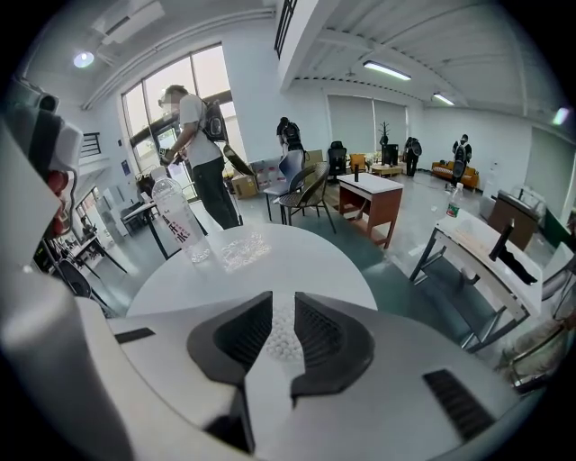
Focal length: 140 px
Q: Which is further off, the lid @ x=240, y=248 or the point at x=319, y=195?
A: the point at x=319, y=195
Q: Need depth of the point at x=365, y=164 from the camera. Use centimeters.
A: about 323.9 centimeters
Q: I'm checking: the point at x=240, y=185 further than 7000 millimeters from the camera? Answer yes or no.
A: no
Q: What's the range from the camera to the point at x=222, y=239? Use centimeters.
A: about 36.8 centimeters
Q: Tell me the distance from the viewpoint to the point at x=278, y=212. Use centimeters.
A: about 216.7 centimeters
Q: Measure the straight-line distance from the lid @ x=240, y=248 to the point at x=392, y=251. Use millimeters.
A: about 1725 millimeters
